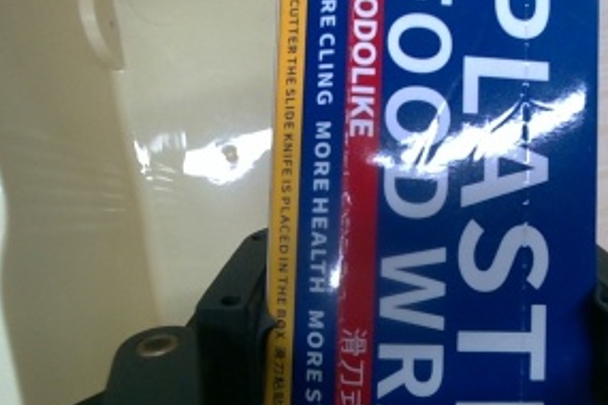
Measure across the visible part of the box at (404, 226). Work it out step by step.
Actual span ≈ 5.4 cm
Endpoints: (271, 224), (593, 229)
Apparent span = √((593 - 271)² + (229 - 224)²) = 322 px
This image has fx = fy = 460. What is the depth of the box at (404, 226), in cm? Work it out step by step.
Depth = focal length × actual span / apparent span = 460 × 5.4 / 322 = 7.7 cm
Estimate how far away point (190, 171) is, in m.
0.331
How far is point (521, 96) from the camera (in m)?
0.079
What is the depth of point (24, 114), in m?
0.217
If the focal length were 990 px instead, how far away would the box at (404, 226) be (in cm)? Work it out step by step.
Depth = focal length × actual span / apparent span = 990 × 5.4 / 322 = 16.6 cm
